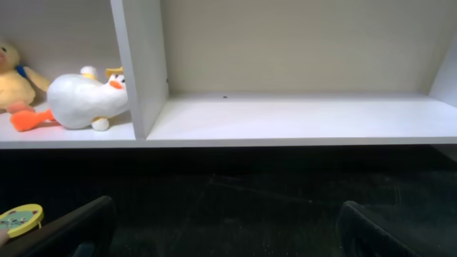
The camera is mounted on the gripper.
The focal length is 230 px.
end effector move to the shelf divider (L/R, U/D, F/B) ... left by 120 mm, then up by 5 mm, then forward by 235 mm
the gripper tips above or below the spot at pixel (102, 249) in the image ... above
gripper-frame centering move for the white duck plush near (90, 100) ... left by 187 mm, then down by 37 mm
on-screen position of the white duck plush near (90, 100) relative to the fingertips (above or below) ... above
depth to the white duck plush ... 310 mm
